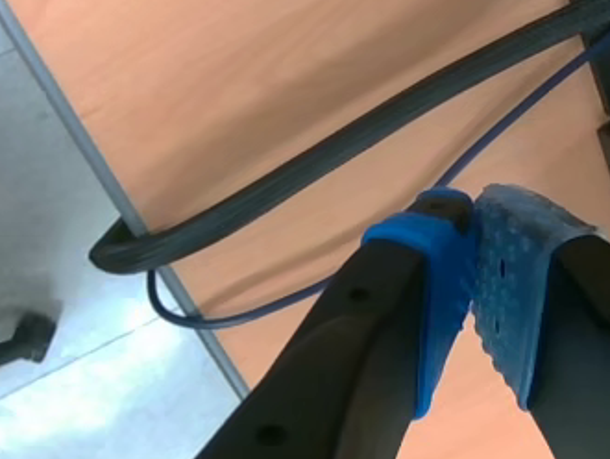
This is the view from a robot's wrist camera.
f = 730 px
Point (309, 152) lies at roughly 33.6cm from the camera.
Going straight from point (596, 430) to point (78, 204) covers 115.1cm.
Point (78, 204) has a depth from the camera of 117.4cm.
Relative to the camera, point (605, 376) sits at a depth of 8.6cm.
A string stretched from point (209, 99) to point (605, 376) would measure 28.4cm.
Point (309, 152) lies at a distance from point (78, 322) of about 100.2cm.
